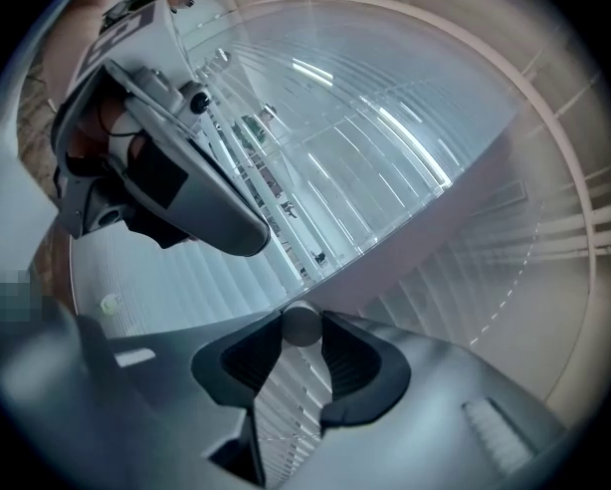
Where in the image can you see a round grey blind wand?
(302, 323)

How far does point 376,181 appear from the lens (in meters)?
0.162

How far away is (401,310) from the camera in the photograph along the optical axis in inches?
5.37

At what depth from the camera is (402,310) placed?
136 mm

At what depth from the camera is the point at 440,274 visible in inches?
5.49

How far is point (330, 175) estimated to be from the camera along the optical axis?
6.71 inches

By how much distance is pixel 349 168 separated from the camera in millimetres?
168

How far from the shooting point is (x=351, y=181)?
0.546ft

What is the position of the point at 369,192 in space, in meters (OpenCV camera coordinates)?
(0.075, -0.061, 0.162)

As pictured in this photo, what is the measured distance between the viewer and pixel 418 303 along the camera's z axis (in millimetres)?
137

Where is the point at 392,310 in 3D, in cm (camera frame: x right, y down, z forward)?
(8.9, 6.7, 13.6)
